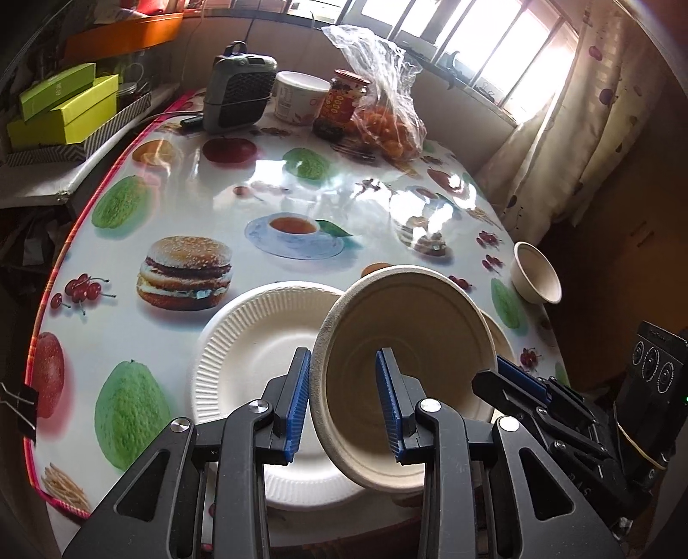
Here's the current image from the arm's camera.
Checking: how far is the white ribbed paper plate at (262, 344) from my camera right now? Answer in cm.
19.6
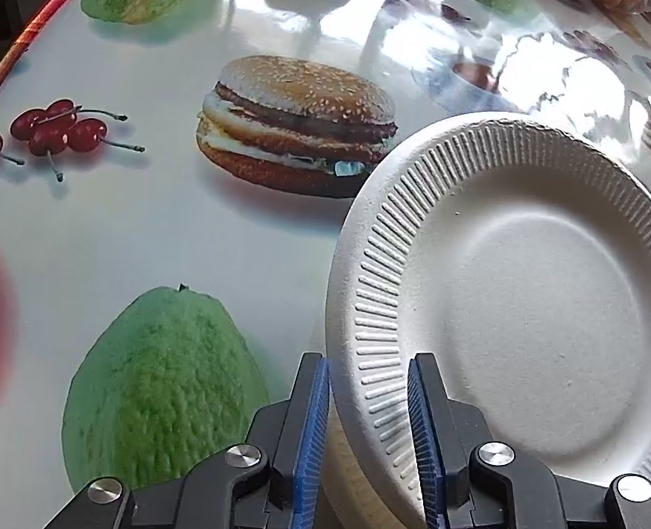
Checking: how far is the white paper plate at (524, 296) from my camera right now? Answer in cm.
15.5
